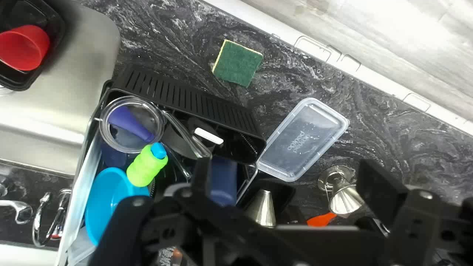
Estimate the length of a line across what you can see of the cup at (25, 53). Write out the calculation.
Physical size ≈ 9.1 cm
Opposite edges: (25, 25), (25, 70)
Size in the image = 70 − 25 = 45 px
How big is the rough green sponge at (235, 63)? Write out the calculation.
Physical size ≈ 7.9 cm
Opposite edges: (218, 56), (255, 71)
Size in the image = √((255 − 218)² + (71 − 56)²) = 40 px
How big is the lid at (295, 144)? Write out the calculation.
Physical size ≈ 22.1 cm
Opposite edges: (269, 174), (329, 107)
Size in the image = √((329 − 269)² + (174 − 107)²) = 90 px
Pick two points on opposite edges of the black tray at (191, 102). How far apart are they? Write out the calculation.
Physical size ≈ 25.1 cm
Opposite edges: (112, 85), (265, 144)
Size in the image = √((265 − 112)² + (144 − 85)²) = 164 px
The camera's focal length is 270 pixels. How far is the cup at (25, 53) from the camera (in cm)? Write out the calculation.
Depth = focal length × physical size ÷ size in the image = 270 × 9.1 ÷ 45 = 54.6 cm
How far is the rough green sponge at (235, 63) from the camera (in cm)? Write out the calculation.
Depth = focal length × physical size ÷ size in the image = 270 × 7.9 ÷ 40 = 53.3 cm
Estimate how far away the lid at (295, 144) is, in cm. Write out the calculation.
Depth = focal length × physical size ÷ size in the image = 270 × 22.1 ÷ 90 = 66.3 cm
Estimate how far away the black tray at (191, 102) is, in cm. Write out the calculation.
Depth = focal length × physical size ÷ size in the image = 270 × 25.1 ÷ 164 = 41.3 cm
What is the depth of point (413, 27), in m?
0.730
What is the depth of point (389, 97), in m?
0.641
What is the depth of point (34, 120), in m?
0.680
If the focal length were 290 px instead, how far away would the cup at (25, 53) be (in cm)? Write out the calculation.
Depth = focal length × physical size ÷ size in the image = 290 × 9.1 ÷ 45 = 58.6 cm
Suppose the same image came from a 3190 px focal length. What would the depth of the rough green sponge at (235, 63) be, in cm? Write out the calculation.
Depth = focal length × physical size ÷ size in the image = 3190 × 7.9 ÷ 40 = 630.0 cm
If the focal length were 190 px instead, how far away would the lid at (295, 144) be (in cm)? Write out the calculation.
Depth = focal length × physical size ÷ size in the image = 190 × 22.1 ÷ 90 = 46.7 cm
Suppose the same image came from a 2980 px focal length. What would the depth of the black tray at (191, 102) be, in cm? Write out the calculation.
Depth = focal length × physical size ÷ size in the image = 2980 × 25.1 ÷ 164 = 456.1 cm
